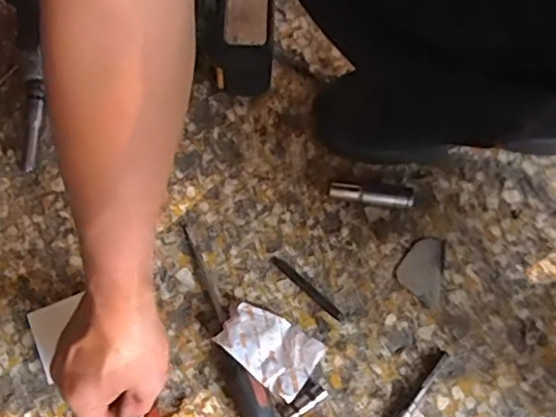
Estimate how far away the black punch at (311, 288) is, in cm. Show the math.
Edges: (272, 256), (343, 319)
Real span: about 8.6 cm
Span in pixels = sqrt((343 - 272)^2 + (319 - 256)^2) = 95 px
Focal length: about 610 px
Depth = focal length * real span / span in pixels = 610 * 8.6 / 95 = 55.2 cm
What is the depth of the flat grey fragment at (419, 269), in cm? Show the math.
Edges: (431, 236), (431, 310)
Real span: about 6.7 cm
Span in pixels = 310 - 236 = 74 px
Depth = focal length * real span / span in pixels = 610 * 6.7 / 74 = 55.2 cm
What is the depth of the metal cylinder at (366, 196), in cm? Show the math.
Edges: (328, 191), (414, 199)
Real span: about 8.1 cm
Span in pixels = sqrt((414 - 328)^2 + (199 - 191)^2) = 86 px
Depth = focal length * real span / span in pixels = 610 * 8.1 / 86 = 57.5 cm
